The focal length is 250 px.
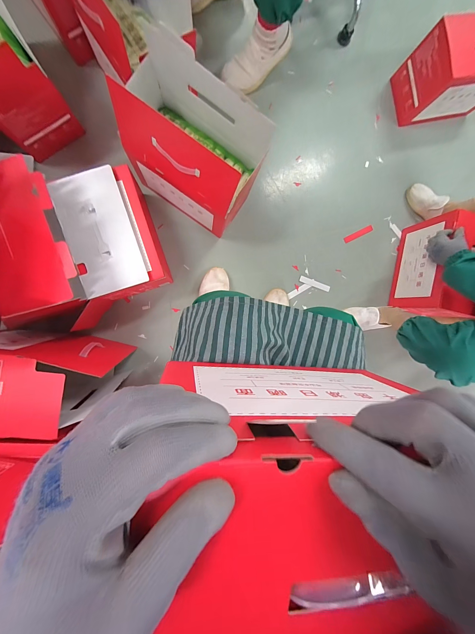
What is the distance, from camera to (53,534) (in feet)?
0.302

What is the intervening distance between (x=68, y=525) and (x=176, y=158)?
2.065ft

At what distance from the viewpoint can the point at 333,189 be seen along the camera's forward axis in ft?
3.040

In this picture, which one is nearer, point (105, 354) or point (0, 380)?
point (0, 380)

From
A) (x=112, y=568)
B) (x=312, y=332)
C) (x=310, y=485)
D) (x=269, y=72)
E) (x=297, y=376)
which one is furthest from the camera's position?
(x=269, y=72)

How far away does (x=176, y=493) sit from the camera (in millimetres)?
120

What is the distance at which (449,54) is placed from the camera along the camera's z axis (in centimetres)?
75.2

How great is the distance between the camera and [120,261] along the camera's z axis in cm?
64.1

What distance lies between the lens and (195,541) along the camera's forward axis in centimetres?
10.7

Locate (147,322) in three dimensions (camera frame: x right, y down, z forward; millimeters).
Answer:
(-302, 17, 838)

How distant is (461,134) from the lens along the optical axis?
1.036m

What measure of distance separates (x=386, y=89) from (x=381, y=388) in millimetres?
1211

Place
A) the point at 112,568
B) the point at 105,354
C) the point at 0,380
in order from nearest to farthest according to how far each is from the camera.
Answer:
the point at 112,568 < the point at 0,380 < the point at 105,354

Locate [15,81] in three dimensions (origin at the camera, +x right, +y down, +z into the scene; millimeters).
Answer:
(-508, -537, 569)

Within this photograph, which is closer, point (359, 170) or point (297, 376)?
point (297, 376)

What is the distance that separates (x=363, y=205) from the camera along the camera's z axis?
94.6 centimetres

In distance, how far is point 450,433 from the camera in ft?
0.360

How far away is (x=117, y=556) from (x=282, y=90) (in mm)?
1200

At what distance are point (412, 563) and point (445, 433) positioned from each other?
0.211ft

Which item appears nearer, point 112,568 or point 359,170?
point 112,568

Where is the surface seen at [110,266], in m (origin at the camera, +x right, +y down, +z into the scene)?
(-0.327, -0.130, 0.641)

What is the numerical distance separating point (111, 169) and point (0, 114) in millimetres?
276

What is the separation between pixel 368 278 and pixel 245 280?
1.592 feet
